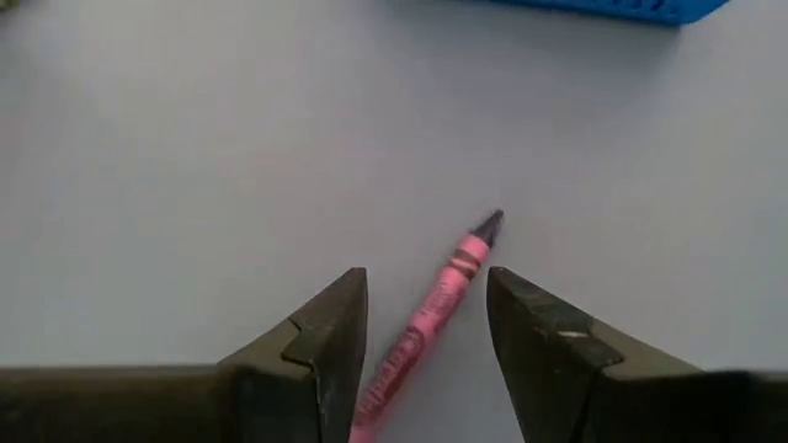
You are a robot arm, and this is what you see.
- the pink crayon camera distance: 11.1 centimetres
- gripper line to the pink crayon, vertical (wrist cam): 0.9 centimetres down
